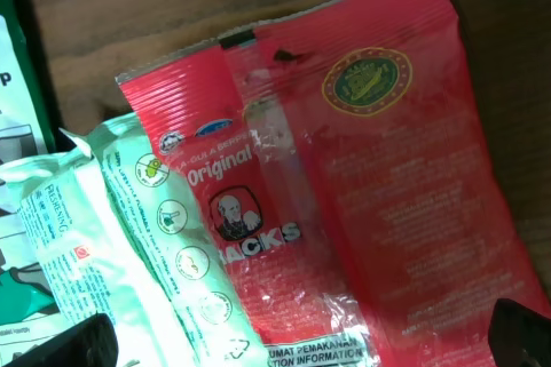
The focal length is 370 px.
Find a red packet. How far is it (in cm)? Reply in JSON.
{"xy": [308, 116], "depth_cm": 11.8}
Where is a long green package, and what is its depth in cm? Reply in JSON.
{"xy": [102, 280], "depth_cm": 14.5}
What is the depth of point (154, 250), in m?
0.139
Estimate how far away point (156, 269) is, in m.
0.140
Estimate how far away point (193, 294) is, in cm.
13.9
